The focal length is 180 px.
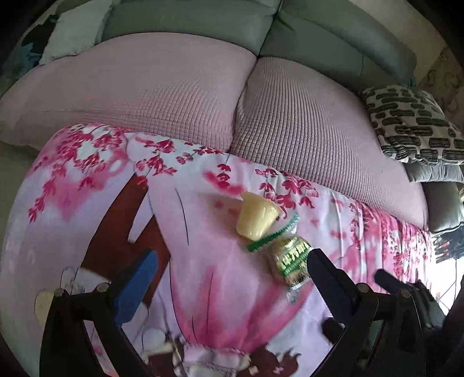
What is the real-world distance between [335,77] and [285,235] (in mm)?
724

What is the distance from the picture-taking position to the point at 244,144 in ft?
0.92

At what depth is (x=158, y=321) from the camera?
12.1 centimetres

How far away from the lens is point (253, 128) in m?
0.29

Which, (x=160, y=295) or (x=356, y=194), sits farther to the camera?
(x=356, y=194)

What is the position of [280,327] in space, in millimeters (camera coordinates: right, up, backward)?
(52, -133, -146)

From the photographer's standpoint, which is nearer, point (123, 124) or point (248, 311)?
point (248, 311)

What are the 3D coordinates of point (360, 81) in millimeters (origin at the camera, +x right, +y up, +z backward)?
(540, 493, -472)

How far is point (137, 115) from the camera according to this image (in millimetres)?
241

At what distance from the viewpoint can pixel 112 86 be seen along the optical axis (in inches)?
10.06

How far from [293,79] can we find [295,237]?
45.3cm

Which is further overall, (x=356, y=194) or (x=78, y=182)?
(x=356, y=194)

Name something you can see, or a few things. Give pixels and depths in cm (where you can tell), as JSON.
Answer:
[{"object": "green-edged clear biscuit packet", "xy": [290, 261]}, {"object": "pale yellow jelly cup", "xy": [258, 219], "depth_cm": 16.3}, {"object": "pink printed cloth", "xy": [203, 290], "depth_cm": 14.6}]

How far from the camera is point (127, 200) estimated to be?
0.16 meters

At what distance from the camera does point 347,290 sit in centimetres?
6.3

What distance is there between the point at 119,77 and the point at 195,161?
0.31 m

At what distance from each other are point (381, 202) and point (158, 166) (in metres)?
0.40

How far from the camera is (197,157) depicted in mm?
210
